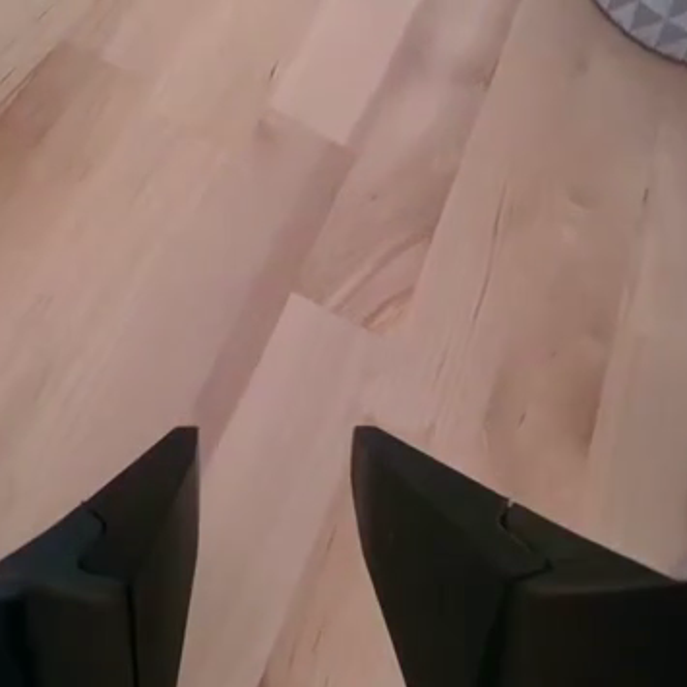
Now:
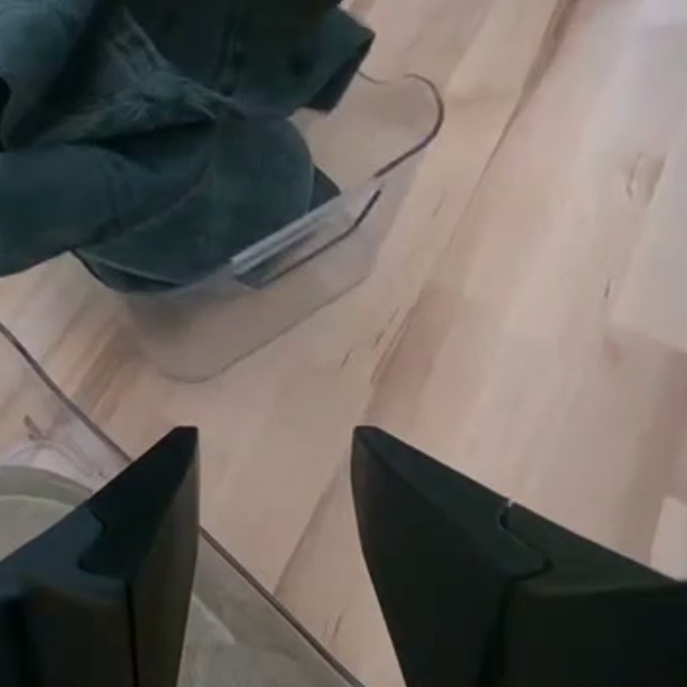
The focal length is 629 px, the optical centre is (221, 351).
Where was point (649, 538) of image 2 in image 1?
[266, 335]
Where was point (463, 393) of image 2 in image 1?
[79, 169]
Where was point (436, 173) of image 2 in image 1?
out of view
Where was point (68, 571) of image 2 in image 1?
on the gripper
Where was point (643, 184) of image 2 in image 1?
out of view
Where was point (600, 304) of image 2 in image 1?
[260, 86]
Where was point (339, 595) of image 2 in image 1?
out of view
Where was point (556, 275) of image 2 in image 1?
[216, 49]
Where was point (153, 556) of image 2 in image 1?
on the gripper
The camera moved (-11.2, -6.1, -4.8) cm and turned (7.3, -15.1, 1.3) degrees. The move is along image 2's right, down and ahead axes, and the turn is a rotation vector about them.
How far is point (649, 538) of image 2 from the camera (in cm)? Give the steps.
Same point in image 1: (266, 335)
Lens distortion: small
Without the rotation = (266, 335) rotated by (-7.3, 15.1, -1.3) degrees = (441, 414)
Parallax in x = 441 - 649 = -208 px
Pixels from centre = 441 - 221 = 220 px
Depth = (focal length · move right - pixels from centre · move ahead) / parallax = (629 · (-11.2) - 220 · (-4.8)) / (-208) = (-7044.8 - (-1056)) / (-208) = -5988.8 / (-208) = 28.8 cm
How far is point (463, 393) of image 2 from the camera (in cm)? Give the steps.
Same point in image 1: (79, 169)
Lens distortion: small
Without the rotation = (79, 169) rotated by (-7.3, 15.1, -1.3) degrees = (246, 258)
Parallax in x = 246 - 463 = -217 px
Pixels from centre = 246 - 221 = 25 px
Depth = (focal length · move right - pixels from centre · move ahead) / parallax = (629 · (-11.2) - 25 · (-4.8)) / (-217) = (-7044.8 - (-120)) / (-217) = -6924.8 / (-217) = 31.9 cm
